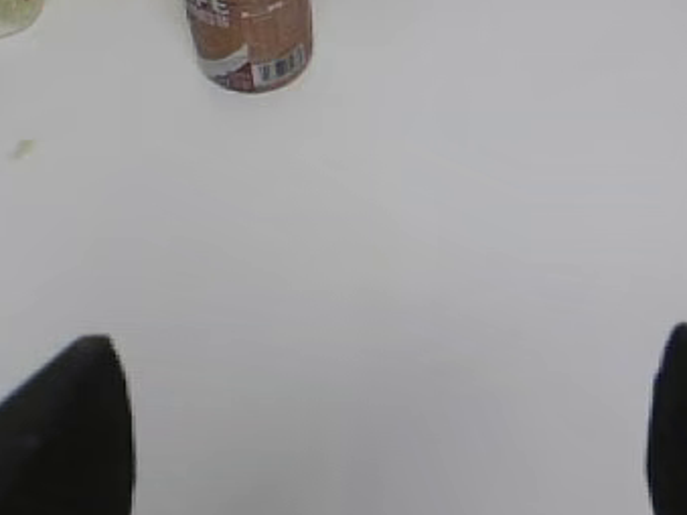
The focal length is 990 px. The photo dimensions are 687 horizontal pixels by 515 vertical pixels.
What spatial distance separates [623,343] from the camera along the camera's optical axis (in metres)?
0.379

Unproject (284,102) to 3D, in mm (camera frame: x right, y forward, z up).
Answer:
(-27, 460, 72)

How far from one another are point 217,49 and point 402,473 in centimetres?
20.2

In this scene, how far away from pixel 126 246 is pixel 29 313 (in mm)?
46

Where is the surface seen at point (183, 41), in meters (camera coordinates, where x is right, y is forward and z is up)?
(-0.078, 0.488, 0.106)

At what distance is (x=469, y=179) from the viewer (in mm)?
429

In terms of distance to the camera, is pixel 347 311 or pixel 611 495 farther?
pixel 347 311

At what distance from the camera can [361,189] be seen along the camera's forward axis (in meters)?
0.429

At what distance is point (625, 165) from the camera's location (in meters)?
0.428

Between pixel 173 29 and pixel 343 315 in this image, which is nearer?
pixel 343 315

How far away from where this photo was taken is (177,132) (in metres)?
0.454

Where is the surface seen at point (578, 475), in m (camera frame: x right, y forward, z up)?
(0.083, 0.352, -0.077)

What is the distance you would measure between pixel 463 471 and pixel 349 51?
217 millimetres

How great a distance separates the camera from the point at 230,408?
1.231ft

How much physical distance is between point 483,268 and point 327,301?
0.212 ft

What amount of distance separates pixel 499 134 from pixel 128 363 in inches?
7.35

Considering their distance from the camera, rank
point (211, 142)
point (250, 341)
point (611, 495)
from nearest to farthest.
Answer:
point (611, 495) → point (250, 341) → point (211, 142)

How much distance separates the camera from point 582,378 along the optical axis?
1.222ft

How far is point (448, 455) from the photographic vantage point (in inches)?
14.13

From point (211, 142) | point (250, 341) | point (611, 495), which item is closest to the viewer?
point (611, 495)

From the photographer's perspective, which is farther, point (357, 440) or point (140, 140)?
point (140, 140)

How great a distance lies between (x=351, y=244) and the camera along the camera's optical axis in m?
0.413

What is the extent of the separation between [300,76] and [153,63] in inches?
2.85
